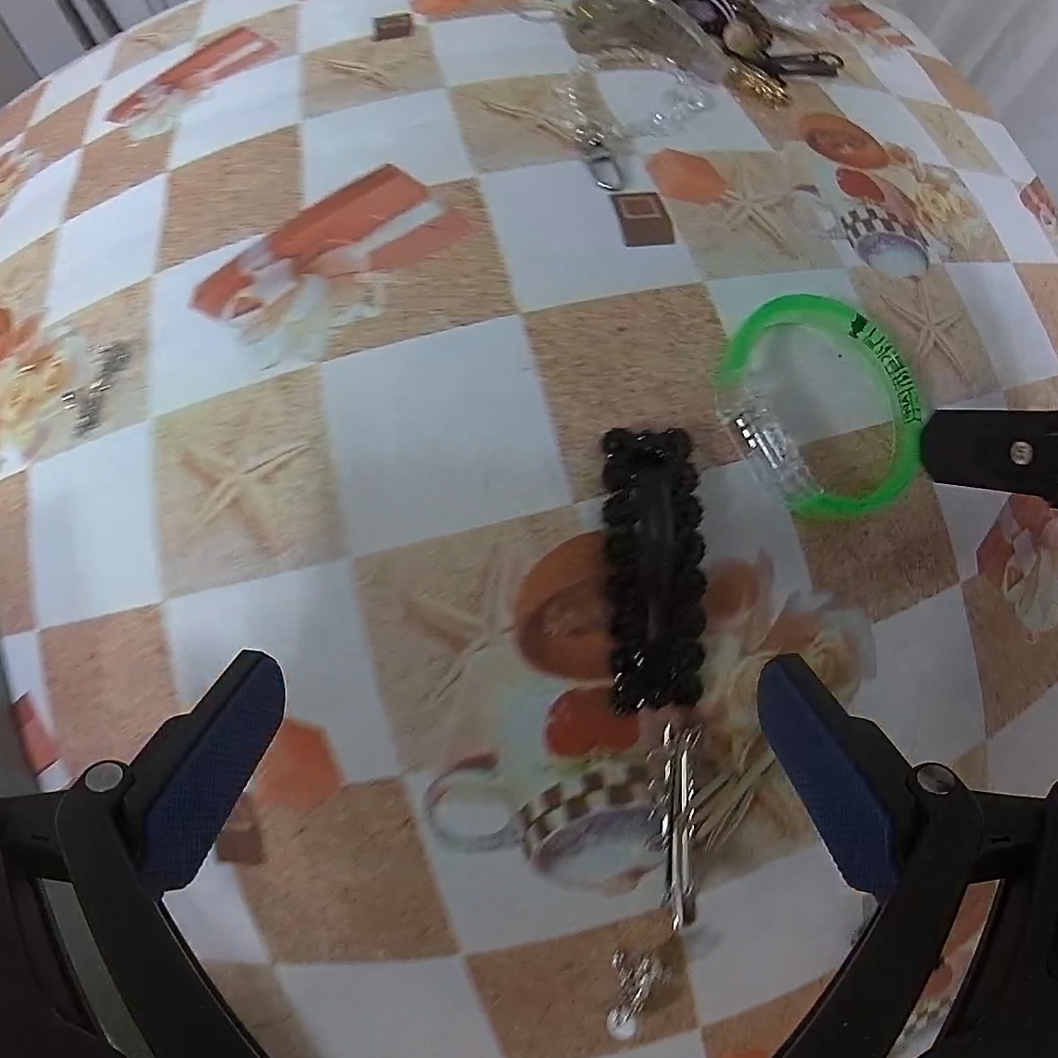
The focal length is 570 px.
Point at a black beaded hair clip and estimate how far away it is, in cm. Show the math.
Pixel: (653, 513)
Edge pixels: (649, 432), (661, 706)
Size in the image = sqrt((661 - 649)^2 + (706 - 432)^2) = 274 px
Actual size: about 7.8 cm
Depth = focal length * actual size / size in the image = 570 * 7.8 / 274 = 16.2 cm
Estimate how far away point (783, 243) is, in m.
0.187
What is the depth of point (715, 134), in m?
0.199
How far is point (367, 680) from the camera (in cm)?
15.0
